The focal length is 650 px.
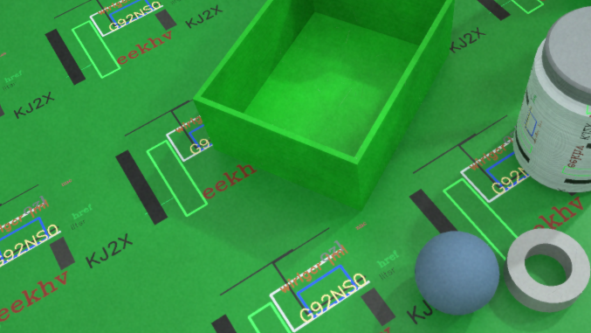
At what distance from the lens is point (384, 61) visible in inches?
22.66

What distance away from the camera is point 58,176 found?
0.56m

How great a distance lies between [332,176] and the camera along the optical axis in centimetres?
48.0

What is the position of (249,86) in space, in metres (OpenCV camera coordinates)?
(-0.040, -0.068, 0.557)

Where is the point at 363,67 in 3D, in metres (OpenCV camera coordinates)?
(0.061, -0.088, 0.575)

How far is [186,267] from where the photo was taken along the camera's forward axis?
498mm

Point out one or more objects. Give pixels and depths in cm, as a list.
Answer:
- jar [590,96]: 39.4 cm
- ball [456,273]: 41.0 cm
- bin [328,77]: 57.4 cm

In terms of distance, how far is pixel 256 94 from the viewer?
574 millimetres

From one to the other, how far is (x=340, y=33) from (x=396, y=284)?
9.81 inches

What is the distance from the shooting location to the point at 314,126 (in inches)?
21.58

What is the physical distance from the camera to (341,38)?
0.60 metres

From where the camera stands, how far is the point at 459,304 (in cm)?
41.5

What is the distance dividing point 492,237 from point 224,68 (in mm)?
243

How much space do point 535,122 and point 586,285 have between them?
0.12 meters

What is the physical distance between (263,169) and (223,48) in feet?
0.47
